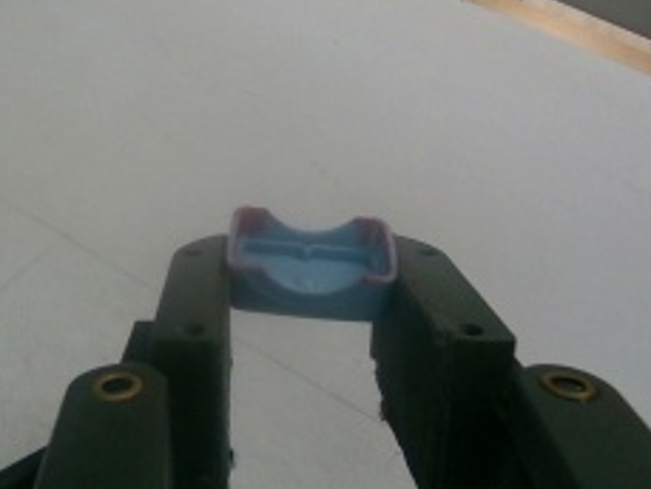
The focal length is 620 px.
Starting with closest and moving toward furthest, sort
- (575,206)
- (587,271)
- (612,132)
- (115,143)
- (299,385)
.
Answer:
(299,385) < (115,143) < (587,271) < (575,206) < (612,132)

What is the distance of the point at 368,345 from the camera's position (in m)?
0.180

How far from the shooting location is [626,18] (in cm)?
160.3

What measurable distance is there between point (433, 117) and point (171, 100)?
0.114 metres

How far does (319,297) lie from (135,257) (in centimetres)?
11.1

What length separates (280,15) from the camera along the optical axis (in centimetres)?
30.6

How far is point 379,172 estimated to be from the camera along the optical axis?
240 mm

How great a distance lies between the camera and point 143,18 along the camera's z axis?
0.270 m

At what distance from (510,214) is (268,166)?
0.095m

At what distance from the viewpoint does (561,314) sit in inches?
8.47

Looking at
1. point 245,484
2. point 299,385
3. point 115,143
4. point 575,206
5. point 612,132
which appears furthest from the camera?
point 612,132

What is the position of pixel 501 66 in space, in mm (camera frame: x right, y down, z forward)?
(89, -91, 332)

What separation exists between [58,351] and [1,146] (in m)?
0.082

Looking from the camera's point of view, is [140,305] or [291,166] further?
[291,166]

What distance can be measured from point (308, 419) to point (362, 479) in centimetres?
1.9

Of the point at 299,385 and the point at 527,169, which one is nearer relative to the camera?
the point at 299,385

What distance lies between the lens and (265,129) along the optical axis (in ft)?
0.781

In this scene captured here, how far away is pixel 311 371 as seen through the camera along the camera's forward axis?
0.168 metres

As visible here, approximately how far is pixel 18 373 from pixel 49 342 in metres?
0.011

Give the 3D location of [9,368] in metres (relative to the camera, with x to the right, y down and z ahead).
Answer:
(-0.077, 0.030, 0.142)

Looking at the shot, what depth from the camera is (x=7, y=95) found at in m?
0.209

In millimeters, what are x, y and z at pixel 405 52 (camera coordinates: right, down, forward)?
(38, -95, 314)

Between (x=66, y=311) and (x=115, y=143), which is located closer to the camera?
(x=66, y=311)
